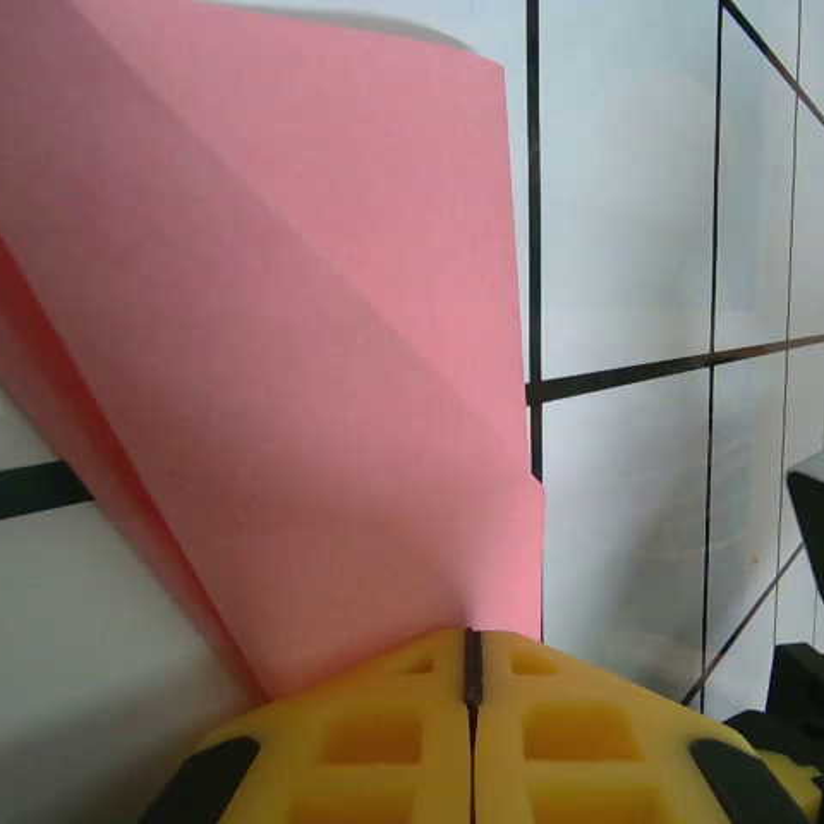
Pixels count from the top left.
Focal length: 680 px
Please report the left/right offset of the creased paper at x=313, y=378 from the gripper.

left 0.018 m

